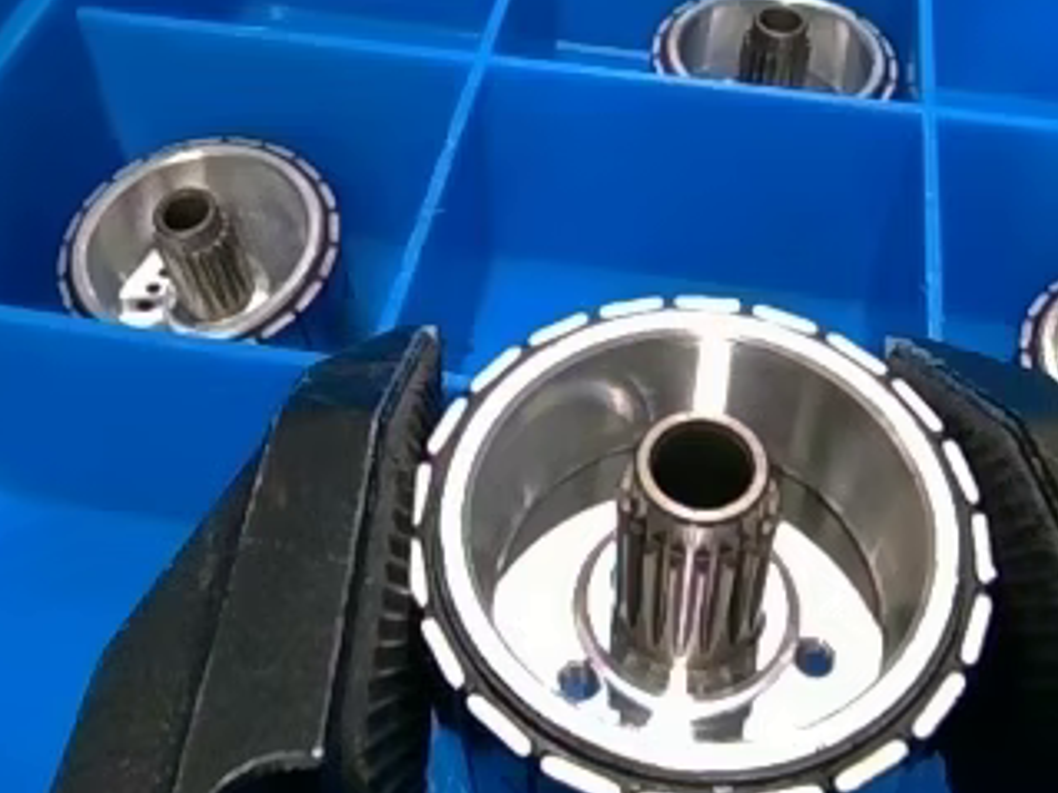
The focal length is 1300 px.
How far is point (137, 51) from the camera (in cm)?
16.3
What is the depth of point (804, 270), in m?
0.167
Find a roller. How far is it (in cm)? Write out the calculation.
Location: (701, 598)
Opposite edges: (441, 690), (976, 511)
Apparent span = √((976 - 441)² + (690 - 511)²) = 564 px
Physical span ≈ 3.3 cm
Distance = focal length × physical span / apparent span = 1300 × 3.3 / 564 = 7.6 cm
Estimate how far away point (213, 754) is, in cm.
6.0
